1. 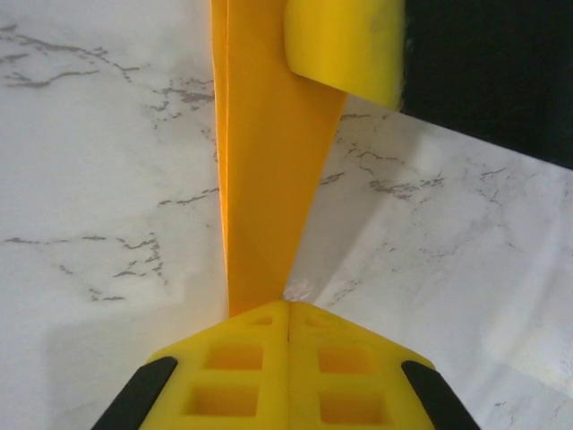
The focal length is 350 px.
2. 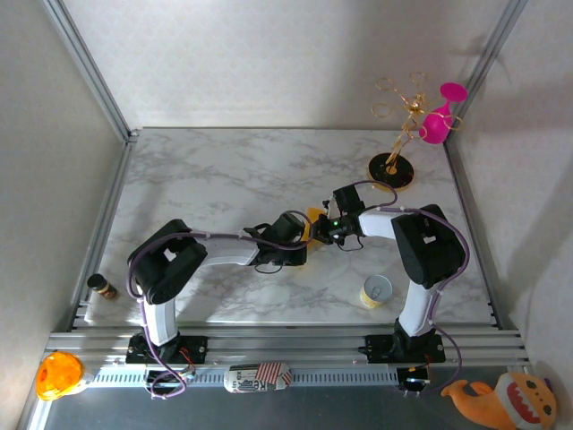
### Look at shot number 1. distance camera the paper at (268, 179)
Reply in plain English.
Depth: 83 millimetres.

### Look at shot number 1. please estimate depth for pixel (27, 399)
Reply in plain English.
70 millimetres.

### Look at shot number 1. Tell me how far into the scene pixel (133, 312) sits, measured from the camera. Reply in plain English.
That's 76 millimetres.

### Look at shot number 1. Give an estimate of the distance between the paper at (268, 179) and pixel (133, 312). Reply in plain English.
Around 42 millimetres, point to point.

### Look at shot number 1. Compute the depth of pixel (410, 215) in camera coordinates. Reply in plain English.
Somewhere near 109 millimetres.

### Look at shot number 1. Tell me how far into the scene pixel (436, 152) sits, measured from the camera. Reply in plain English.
The depth is 110 millimetres.

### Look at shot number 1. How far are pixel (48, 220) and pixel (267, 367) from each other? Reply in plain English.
Just about 50 millimetres.

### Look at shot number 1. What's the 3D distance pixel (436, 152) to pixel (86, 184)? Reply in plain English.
I'd say 97 millimetres.

